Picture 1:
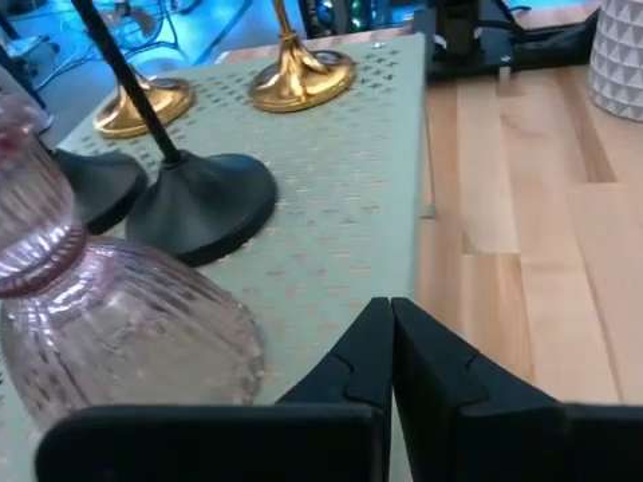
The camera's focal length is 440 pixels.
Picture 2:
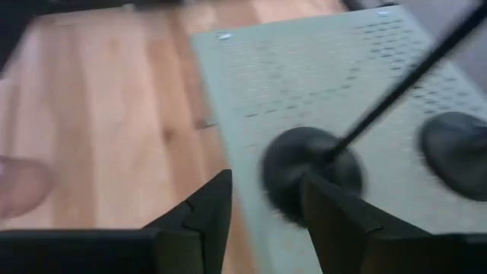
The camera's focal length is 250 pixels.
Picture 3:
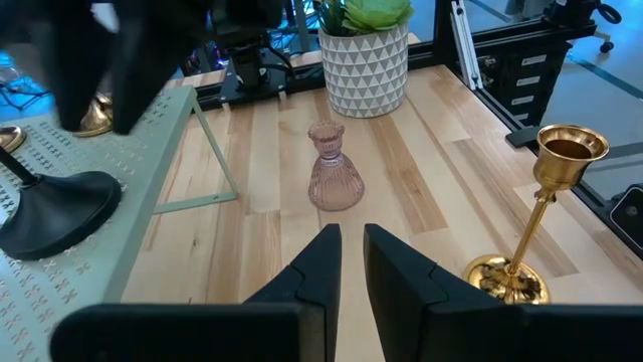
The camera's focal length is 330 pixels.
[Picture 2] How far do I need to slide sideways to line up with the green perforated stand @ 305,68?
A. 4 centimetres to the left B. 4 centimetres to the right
B. 4 centimetres to the right

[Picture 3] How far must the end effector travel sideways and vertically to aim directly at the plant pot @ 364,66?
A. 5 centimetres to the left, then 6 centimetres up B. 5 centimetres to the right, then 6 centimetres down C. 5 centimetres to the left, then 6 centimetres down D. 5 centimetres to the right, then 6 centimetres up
D. 5 centimetres to the right, then 6 centimetres up

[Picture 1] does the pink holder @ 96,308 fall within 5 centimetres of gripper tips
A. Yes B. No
B. No

